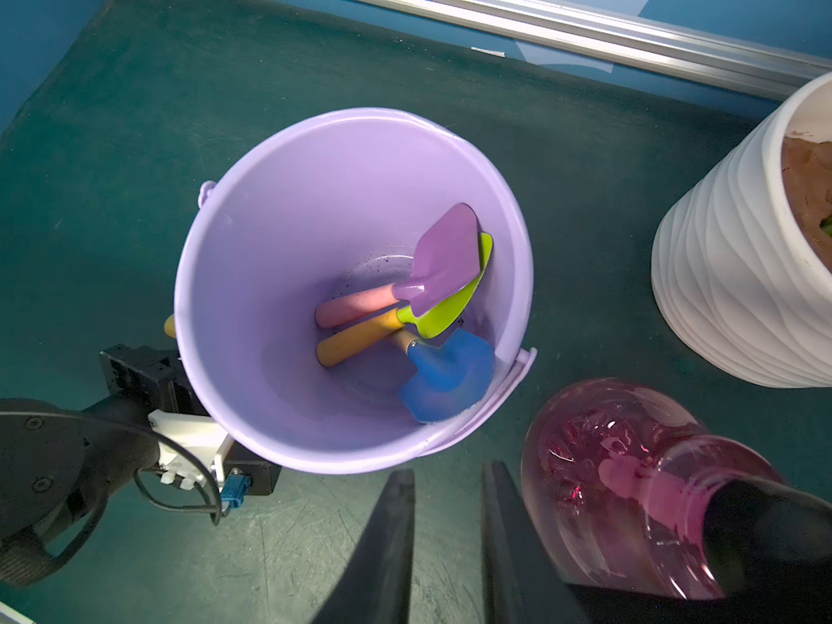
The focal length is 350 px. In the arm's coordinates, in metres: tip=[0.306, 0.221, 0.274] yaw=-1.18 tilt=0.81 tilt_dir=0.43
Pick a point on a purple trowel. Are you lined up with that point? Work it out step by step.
Purple trowel: pixel (446, 254)
Spot straight below the gripper: (444, 447)
Error right in the picture ≈ 0.004 m
Error up in the picture ≈ 0.131 m
Picture right, in the arm's axes = (cos(yaw), sin(yaw)) = (cos(-1.18), sin(-1.18)) = (0.381, -0.925)
Picture up, in the arm's axes = (-sin(yaw), cos(yaw)) = (0.925, 0.381)
Move = error right × picture right + error up × picture up = 0.004 × (0.381, -0.925) + 0.131 × (0.925, 0.381) = (0.123, 0.046) m
Target = tip + move = (0.306, 0.221) + (0.123, 0.046) = (0.429, 0.267) m
Length of the move = √(0.123² + 0.046²) = 0.131 m
Lined up (within 0.02 m)? 0.131 ≥ 0.02, so no
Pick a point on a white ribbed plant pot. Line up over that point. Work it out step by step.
White ribbed plant pot: pixel (751, 300)
Spot straight below the gripper: (444, 447)
Error right in the picture ≈ 0.219 m
Error up in the picture ≈ 0.097 m
Picture right, in the arm's axes = (cos(yaw), sin(yaw)) = (cos(-1.18), sin(-1.18)) = (0.381, -0.925)
Picture up, in the arm's axes = (-sin(yaw), cos(yaw)) = (0.925, 0.381)
Move = error right × picture right + error up × picture up = 0.219 × (0.381, -0.925) + 0.097 × (0.925, 0.381) = (0.173, -0.166) m
Target = tip + move = (0.306, 0.221) + (0.173, -0.166) = (0.479, 0.055) m
Length of the move = √(0.173² + (-0.166)²) = 0.240 m
Lined up before moving (within 0.02 m)? 0.240 ≥ 0.02, so no
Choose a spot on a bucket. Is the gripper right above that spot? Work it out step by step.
Bucket: pixel (311, 224)
Spot straight below the gripper: (444, 447)
Error right in the picture ≈ -0.109 m
Error up in the picture ≈ 0.165 m
Picture right, in the arm's axes = (cos(yaw), sin(yaw)) = (cos(-1.18), sin(-1.18)) = (0.381, -0.925)
Picture up, in the arm's axes = (-sin(yaw), cos(yaw)) = (0.925, 0.381)
Move = error right × picture right + error up × picture up = -0.109 × (0.381, -0.925) + 0.165 × (0.925, 0.381) = (0.111, 0.164) m
Target = tip + move = (0.306, 0.221) + (0.111, 0.164) = (0.417, 0.385) m
Length of the move = √(0.111² + 0.164²) = 0.198 m
Lined up (within 0.02 m)? 0.198 ≥ 0.02, so no
